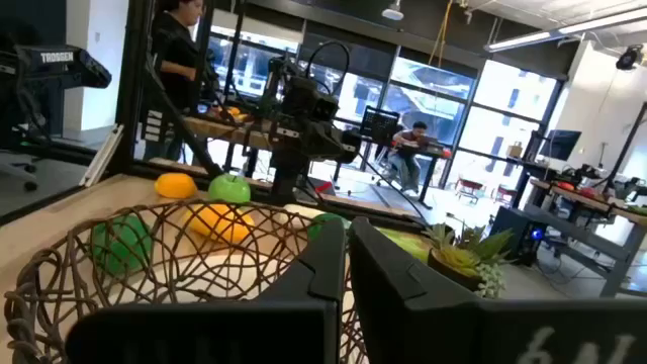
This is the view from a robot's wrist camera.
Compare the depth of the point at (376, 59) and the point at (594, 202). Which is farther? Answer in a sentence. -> That's the point at (376, 59).
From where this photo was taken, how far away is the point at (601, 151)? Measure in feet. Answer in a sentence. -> That's 12.9 feet.
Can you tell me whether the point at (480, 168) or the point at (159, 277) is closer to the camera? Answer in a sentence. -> The point at (159, 277) is closer to the camera.
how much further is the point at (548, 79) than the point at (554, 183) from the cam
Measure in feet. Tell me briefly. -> Estimated 3.9 feet.
